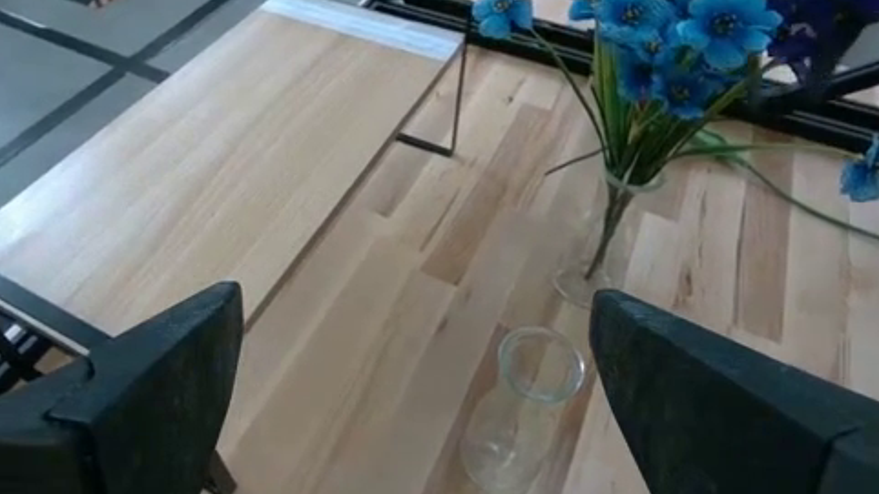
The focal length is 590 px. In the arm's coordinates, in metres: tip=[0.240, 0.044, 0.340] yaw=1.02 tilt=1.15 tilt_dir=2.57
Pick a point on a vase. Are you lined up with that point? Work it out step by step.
Vase: at (511, 427)
Where the gripper would land if lowered vertically: below the image
Error right in the image ≈ 0.105 m
Error up in the image ≈ 0.144 m
Image right, in the arm's axes = (cos(yaw), sin(yaw)) = (cos(1.02), sin(1.02)) = (0.523, 0.852)
Image up, in the arm's axes = (-sin(yaw), cos(yaw)) = (-0.852, 0.523)
Move = error right × image right + error up × image up = 0.105 × (0.523, 0.852) + 0.144 × (-0.852, 0.523) = (-0.068, 0.165) m
New position = tip + move = (0.240, 0.044) + (-0.068, 0.165) = (0.172, 0.209) m
Length of the move = √((-0.068)² + 0.165²) = 0.178 m
Lined up (within 0.02 m)? 0.178 ≥ 0.02, so no
